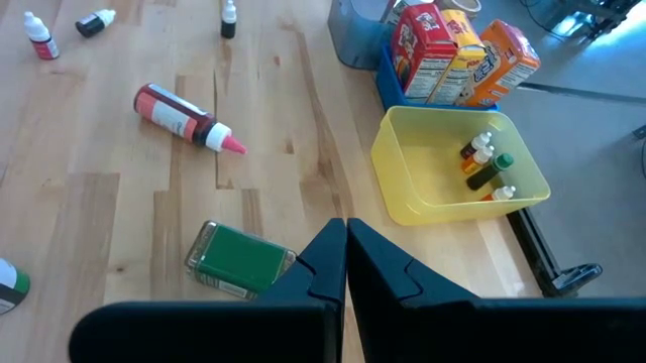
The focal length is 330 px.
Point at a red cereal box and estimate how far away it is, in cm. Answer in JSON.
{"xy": [425, 46], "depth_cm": 35.2}
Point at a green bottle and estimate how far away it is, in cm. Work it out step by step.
Position in the image: (478, 179)
Endpoints: (468, 186), (510, 156)
Size in the image = √((510 − 468)² + (186 − 156)²) = 52 px
True size ≈ 6.5 cm
Distance = focal length × true size / size in the image = 330 × 6.5 / 52 = 41.2 cm
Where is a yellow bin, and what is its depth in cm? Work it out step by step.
Position in the image: (425, 134)
Endpoints: (376, 168), (529, 153)
Size in the image = √((529 − 376)² + (168 − 153)²) = 154 px
True size ≈ 18.9 cm
Distance = focal length × true size / size in the image = 330 × 18.9 / 154 = 40.5 cm
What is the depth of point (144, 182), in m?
0.32
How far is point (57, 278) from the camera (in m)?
0.26
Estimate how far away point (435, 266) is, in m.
0.36
